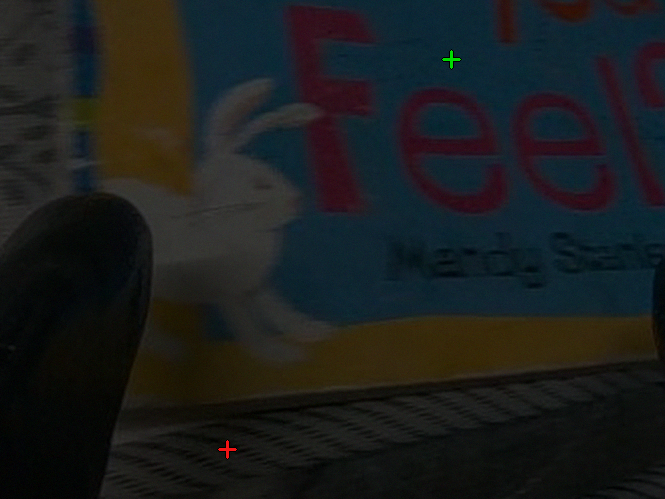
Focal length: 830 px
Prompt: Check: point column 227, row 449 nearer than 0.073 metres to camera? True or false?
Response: False

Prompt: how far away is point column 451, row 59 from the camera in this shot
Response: 0.153 metres

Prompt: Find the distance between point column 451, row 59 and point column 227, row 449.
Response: 0.082 metres

